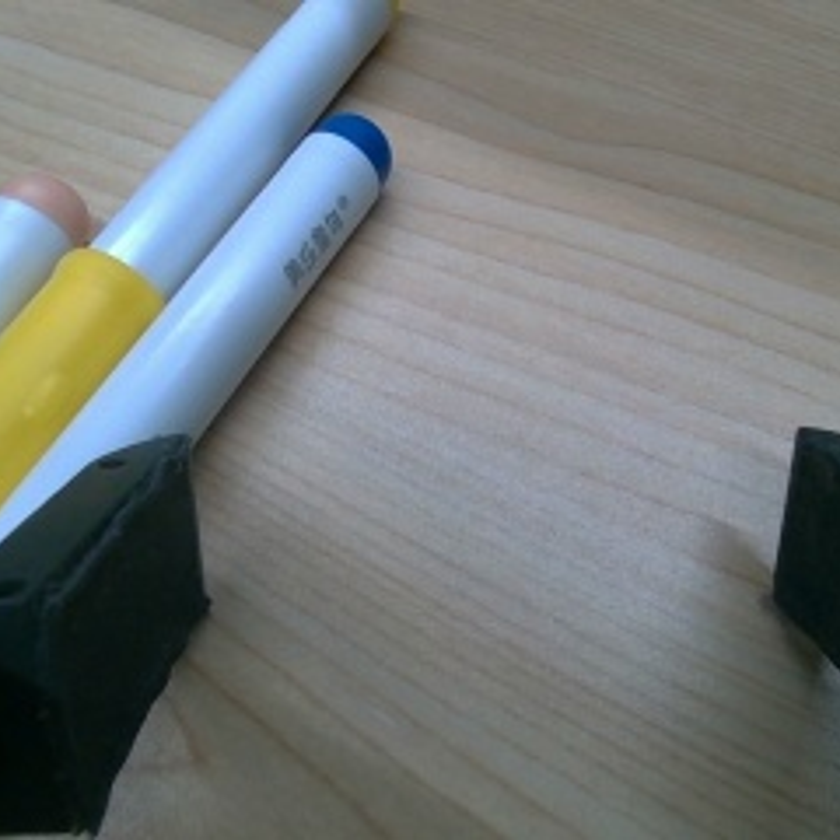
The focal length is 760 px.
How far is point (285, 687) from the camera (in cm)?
9.6
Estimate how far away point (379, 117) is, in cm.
14.7
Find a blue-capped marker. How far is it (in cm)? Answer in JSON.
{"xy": [173, 383], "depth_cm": 10.2}
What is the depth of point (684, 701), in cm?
9.5
